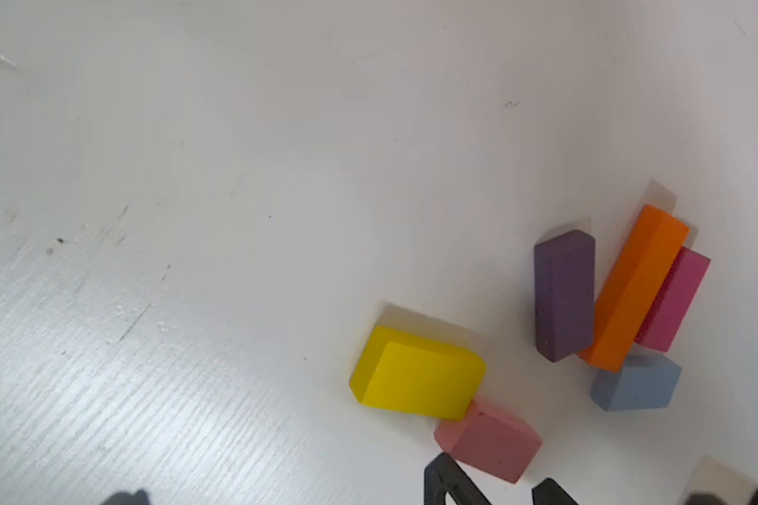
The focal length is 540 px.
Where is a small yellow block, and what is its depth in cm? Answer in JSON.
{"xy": [414, 373], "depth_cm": 24.1}
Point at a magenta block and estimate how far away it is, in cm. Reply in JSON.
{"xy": [673, 299], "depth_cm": 31.6}
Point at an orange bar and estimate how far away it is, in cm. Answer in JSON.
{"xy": [646, 259], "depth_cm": 29.6}
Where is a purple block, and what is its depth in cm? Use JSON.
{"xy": [565, 255], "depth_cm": 26.7}
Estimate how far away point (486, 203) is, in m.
0.249
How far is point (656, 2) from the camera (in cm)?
26.1
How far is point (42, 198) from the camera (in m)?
0.168
